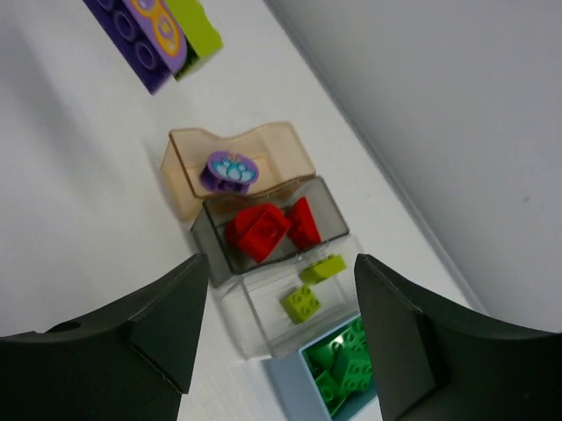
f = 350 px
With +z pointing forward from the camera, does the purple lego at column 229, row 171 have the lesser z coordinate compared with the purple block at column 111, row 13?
no
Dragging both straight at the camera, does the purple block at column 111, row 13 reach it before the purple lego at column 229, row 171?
yes
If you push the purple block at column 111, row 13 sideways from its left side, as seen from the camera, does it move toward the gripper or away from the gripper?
toward the gripper
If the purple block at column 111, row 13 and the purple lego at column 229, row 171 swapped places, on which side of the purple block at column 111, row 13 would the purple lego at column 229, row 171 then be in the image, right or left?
left
